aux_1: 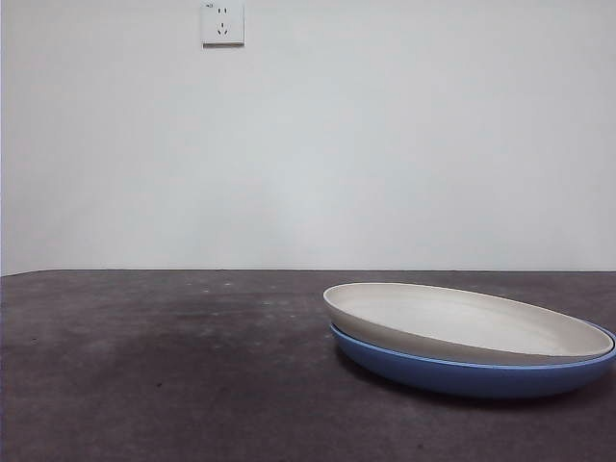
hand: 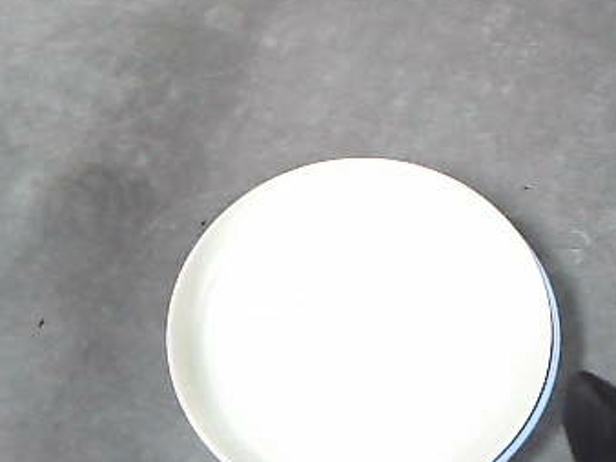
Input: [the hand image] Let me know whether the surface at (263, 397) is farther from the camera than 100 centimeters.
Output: nope
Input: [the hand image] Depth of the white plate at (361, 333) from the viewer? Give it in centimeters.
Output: around 46.6 centimeters
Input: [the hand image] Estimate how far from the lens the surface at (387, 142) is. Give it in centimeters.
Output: around 54.0 centimeters
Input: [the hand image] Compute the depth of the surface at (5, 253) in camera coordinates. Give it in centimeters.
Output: around 55.6 centimeters
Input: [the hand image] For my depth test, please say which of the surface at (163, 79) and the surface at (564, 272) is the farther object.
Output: the surface at (163, 79)
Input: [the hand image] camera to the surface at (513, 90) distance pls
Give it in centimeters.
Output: around 54.1 centimeters
